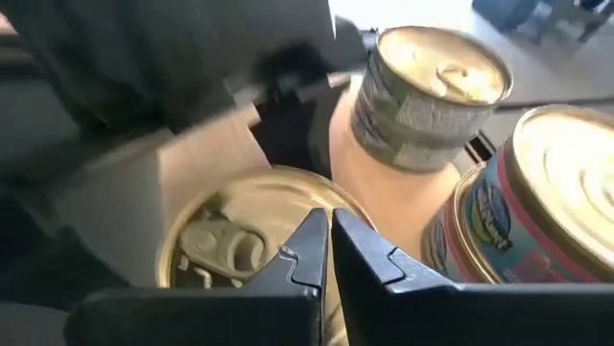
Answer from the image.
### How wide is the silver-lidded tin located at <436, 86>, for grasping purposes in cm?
8 cm.

